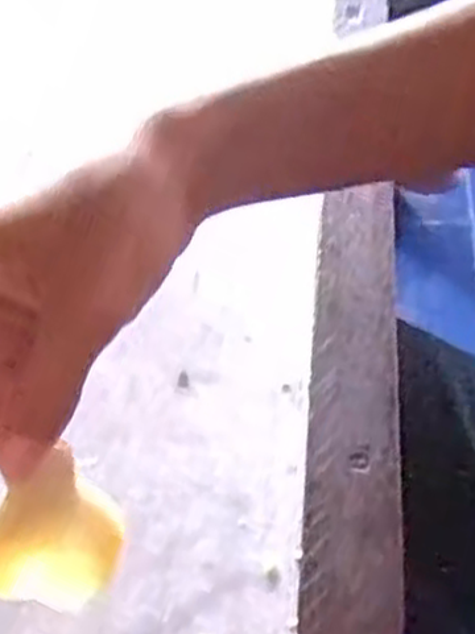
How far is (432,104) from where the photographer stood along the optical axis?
0.351 meters

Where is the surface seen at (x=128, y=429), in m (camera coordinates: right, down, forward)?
(-0.044, 0.045, 0.390)

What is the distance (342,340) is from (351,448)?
50 mm

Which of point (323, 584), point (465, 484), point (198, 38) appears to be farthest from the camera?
point (198, 38)

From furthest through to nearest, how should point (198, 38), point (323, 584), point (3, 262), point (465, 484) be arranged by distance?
point (198, 38), point (465, 484), point (323, 584), point (3, 262)

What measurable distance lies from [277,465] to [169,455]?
0.142ft

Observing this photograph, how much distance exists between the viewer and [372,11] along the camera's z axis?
1.728 ft

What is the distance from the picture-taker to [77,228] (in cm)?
27.9

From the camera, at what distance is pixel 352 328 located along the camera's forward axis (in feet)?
1.329

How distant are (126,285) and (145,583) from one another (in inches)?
4.97

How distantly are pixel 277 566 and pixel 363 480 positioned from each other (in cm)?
4.5

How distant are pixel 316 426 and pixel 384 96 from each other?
0.131m

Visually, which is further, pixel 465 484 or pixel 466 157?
pixel 465 484

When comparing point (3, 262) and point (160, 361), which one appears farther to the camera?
point (160, 361)

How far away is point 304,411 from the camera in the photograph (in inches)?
15.24

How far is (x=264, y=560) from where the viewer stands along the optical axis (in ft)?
1.163

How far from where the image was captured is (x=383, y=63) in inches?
13.21

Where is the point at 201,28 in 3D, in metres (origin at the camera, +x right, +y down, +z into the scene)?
(-0.025, -0.200, 0.639)

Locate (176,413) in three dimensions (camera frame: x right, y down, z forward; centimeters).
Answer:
(-2.5, 3.9, 39.4)

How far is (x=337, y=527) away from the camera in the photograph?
13.89 inches

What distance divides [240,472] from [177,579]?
1.87 inches

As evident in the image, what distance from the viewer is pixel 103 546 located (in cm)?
31.9

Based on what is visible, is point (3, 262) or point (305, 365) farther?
point (305, 365)
